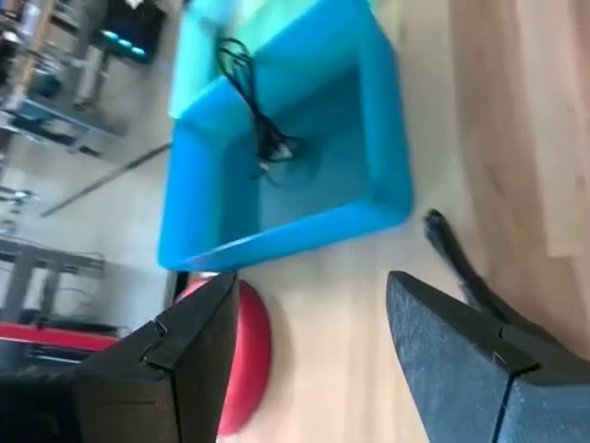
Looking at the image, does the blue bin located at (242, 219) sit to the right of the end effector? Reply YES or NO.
NO.
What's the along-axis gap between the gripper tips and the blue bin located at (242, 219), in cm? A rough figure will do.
31 centimetres.
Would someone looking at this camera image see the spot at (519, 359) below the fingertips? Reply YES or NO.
YES.
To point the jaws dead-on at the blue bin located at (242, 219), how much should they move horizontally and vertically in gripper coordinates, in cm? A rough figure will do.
Left by 5 centimetres, down by 9 centimetres.
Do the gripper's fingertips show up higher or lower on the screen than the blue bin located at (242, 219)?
Lower.
